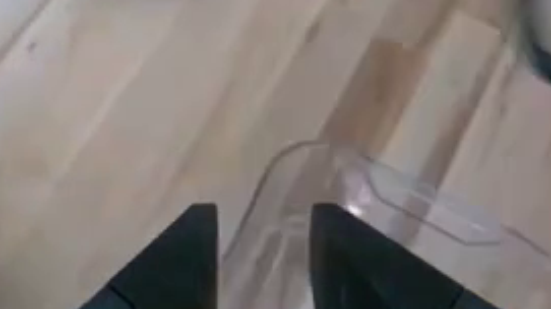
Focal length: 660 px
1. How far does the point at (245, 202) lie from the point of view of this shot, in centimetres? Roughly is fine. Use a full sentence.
Measured from the camera, the point at (245, 202) is 44 cm away.
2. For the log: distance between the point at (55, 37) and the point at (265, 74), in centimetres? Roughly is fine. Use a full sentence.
The distance separating the point at (55, 37) and the point at (265, 74) is roughly 16 cm.
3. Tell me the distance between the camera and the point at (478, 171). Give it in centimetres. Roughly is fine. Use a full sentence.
The z-distance from the camera to the point at (478, 171) is 46 cm.
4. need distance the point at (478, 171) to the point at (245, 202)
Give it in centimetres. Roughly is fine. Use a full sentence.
The point at (245, 202) lies at a distance from the point at (478, 171) of about 16 cm.
